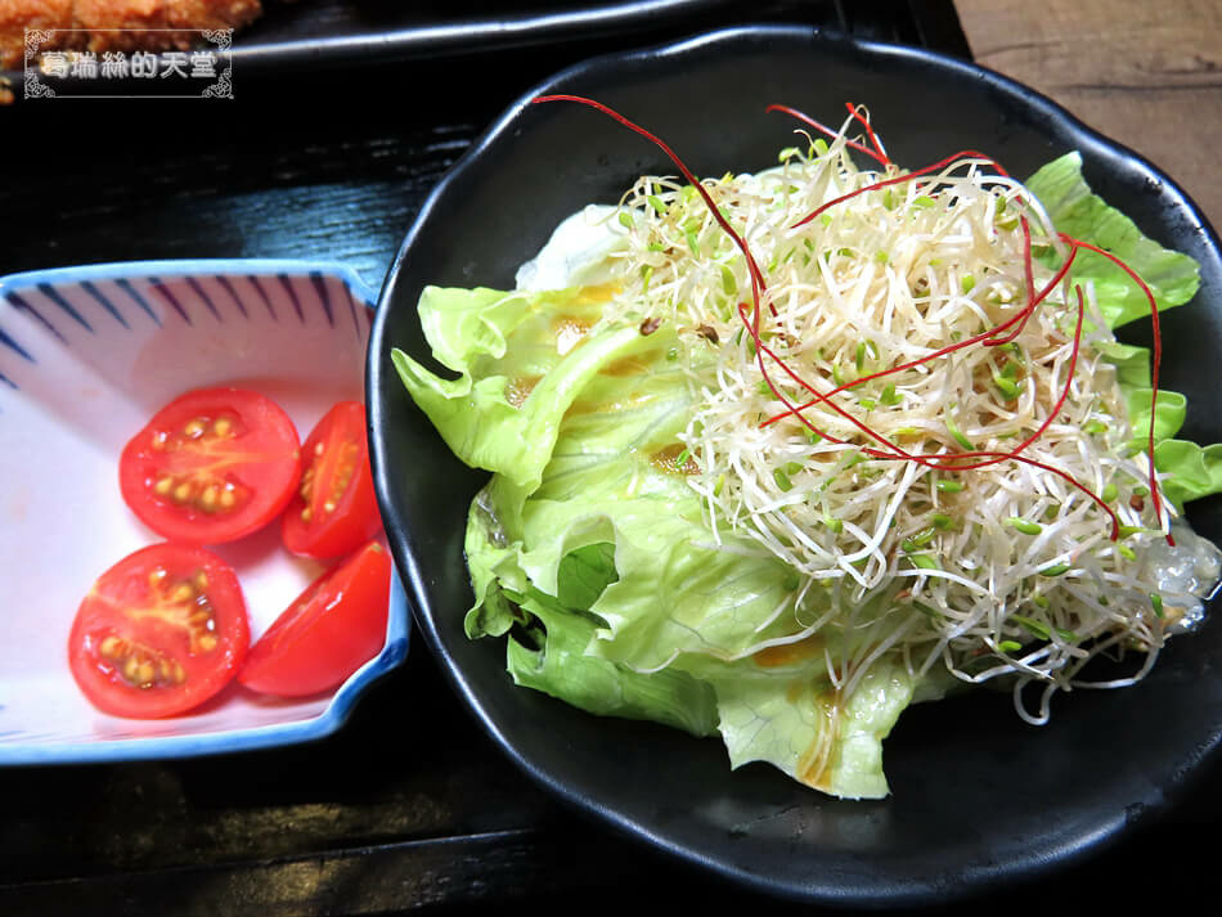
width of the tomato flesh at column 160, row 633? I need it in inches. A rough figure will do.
1 inch
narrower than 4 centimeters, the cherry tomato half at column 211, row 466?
yep
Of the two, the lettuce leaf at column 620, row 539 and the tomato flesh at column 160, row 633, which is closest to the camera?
the lettuce leaf
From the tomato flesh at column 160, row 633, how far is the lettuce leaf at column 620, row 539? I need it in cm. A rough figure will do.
8 centimeters
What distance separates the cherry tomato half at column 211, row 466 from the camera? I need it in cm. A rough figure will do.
18 centimeters
